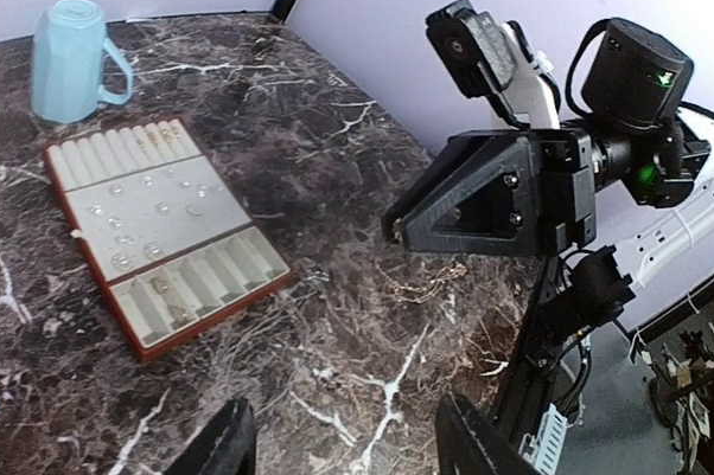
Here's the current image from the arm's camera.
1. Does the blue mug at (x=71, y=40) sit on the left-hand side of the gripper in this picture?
Yes.
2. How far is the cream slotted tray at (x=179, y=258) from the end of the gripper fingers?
24.9 cm.
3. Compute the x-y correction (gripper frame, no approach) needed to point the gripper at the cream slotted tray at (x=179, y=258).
Left 12.9 cm, down 7.9 cm.
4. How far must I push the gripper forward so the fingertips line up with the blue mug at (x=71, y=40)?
26.4 cm.
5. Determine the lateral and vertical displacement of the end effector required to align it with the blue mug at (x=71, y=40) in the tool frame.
Left 24.5 cm, up 10.1 cm.
